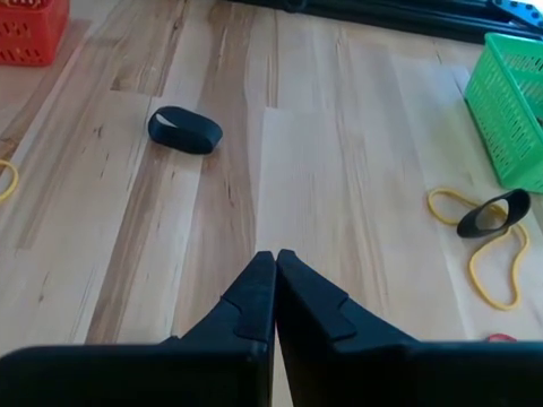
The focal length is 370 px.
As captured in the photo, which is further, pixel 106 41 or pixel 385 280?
pixel 106 41

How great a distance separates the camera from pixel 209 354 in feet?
0.113

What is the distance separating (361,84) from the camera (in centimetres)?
36.7

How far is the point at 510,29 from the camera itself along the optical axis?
1.492 ft

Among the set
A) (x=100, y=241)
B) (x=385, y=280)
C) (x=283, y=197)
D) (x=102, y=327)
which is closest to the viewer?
(x=102, y=327)

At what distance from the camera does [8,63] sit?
0.938 ft

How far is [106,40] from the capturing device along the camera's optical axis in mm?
335

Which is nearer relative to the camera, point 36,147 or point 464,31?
point 36,147

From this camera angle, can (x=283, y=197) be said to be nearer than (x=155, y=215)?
No

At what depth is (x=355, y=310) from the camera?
0.231ft

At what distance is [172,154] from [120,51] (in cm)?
13.7

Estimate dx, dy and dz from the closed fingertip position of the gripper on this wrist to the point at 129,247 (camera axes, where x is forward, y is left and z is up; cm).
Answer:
(11.3, 9.1, -0.9)

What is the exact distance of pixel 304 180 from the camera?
0.282 metres

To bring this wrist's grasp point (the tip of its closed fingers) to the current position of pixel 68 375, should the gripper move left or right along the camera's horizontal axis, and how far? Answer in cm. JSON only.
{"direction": "left", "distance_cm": 2.1}

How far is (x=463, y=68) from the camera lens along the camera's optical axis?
0.419 m

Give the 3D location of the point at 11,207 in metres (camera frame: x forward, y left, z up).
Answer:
(0.221, 0.166, -0.003)

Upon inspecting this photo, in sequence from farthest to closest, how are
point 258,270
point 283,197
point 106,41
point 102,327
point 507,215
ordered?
point 106,41, point 507,215, point 283,197, point 102,327, point 258,270

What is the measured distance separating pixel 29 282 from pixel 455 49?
482 mm

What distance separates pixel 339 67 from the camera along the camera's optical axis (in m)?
0.378

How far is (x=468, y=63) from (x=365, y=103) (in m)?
0.165

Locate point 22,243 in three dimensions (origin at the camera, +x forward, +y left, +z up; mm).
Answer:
(209, 151, -24)

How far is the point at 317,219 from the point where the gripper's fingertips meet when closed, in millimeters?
156

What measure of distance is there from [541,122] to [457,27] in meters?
0.151

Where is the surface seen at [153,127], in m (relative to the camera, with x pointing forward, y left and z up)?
(0.268, 0.088, 0.057)

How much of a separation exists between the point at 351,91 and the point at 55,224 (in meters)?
0.280

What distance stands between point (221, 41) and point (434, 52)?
0.798 feet

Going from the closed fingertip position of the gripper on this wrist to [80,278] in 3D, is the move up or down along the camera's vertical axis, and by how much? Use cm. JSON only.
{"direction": "down", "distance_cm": 2.5}
